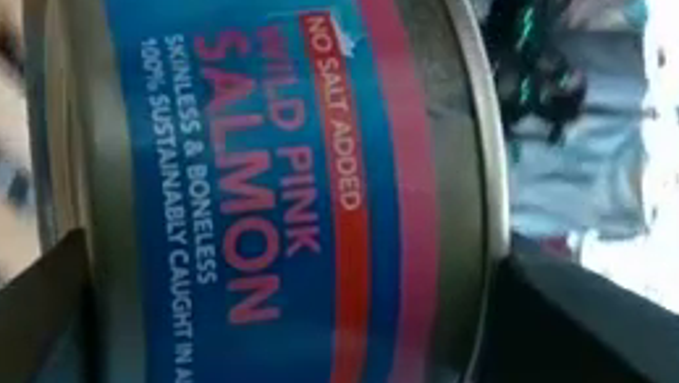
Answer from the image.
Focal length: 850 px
From where this photo was taken, how far away is the salmon can seen at (268,158)?
A: 88 millimeters B: 46 millimeters
-> A
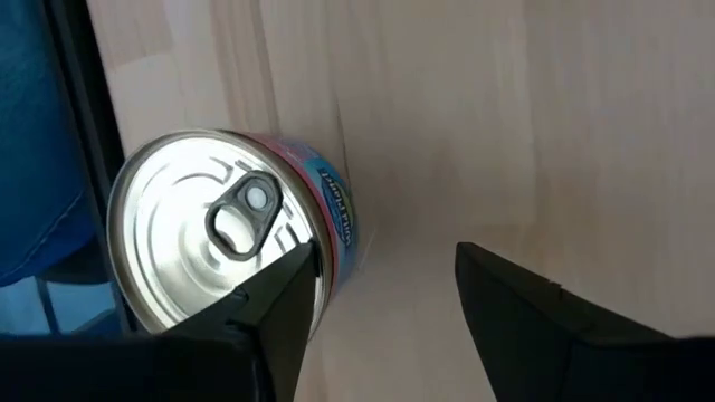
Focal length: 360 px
From where this photo was taken, how far away is the can seen at (212,241)?
A: 112 millimeters B: 171 millimeters
-> A
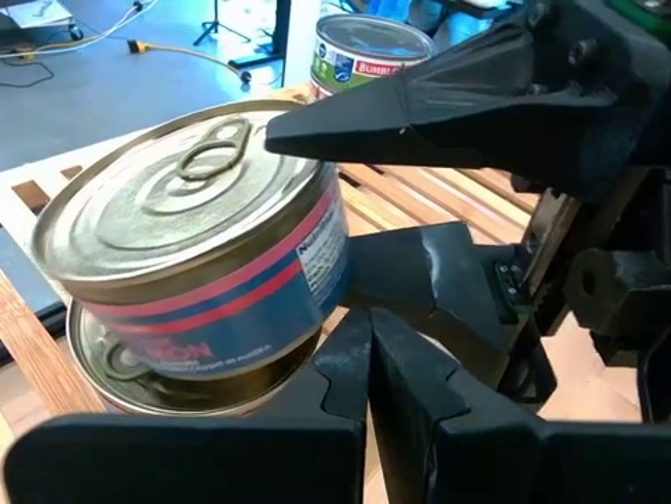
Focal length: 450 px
From where this photo was taken, how far away is the lid seen at (246,140)?
A: 1342 millimeters B: 618 millimeters C: 131 millimeters D: 284 millimeters
-> C
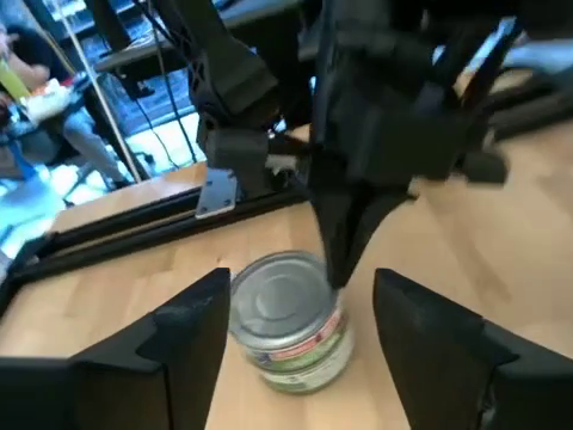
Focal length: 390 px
From where this photo was taken, how far away is the silver-lidded can seen at (289,321)?
A: 522 millimeters B: 59 millimeters C: 252 millimeters D: 122 millimeters
-> C
